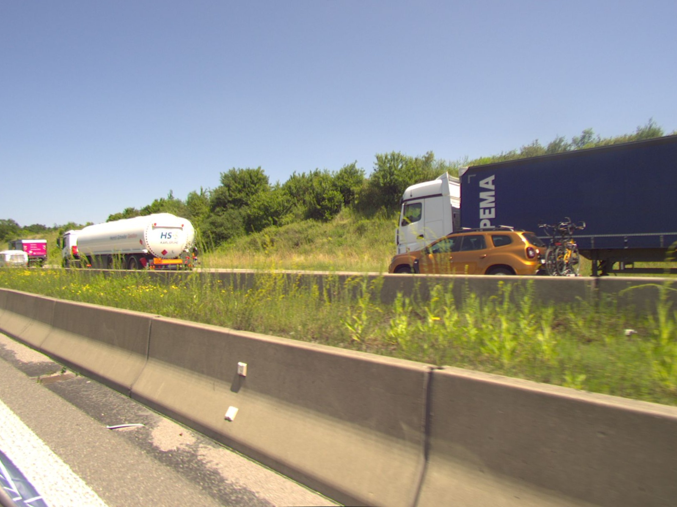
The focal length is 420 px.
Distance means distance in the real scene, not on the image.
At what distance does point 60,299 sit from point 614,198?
1341 cm

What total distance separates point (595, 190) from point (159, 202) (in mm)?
69204

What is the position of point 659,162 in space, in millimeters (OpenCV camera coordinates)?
(8434, -2341, 11194)

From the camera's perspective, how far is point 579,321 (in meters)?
3.32

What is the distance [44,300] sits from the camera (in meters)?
7.27

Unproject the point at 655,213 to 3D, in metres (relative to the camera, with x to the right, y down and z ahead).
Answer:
(8.34, -1.03, 11.21)

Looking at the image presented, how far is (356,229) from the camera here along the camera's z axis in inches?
1412

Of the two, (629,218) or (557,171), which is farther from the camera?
(557,171)

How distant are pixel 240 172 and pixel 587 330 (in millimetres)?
50277

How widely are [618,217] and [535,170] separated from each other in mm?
2667

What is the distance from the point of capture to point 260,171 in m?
51.0

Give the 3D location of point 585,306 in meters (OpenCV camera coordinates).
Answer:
(1.94, 0.40, 3.34)

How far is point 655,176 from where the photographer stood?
11248mm

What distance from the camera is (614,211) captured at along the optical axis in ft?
38.7

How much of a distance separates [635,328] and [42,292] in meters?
9.40

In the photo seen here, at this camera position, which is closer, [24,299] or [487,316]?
[487,316]

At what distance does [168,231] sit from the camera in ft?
70.3

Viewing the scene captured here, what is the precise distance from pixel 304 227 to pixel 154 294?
32948 mm

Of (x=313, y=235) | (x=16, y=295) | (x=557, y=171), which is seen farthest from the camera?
(x=313, y=235)

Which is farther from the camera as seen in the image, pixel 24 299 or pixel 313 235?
pixel 313 235

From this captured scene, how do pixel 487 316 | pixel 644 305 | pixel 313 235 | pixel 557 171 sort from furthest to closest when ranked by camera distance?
pixel 313 235, pixel 557 171, pixel 487 316, pixel 644 305

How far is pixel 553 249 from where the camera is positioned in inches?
372

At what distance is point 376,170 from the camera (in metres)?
36.5
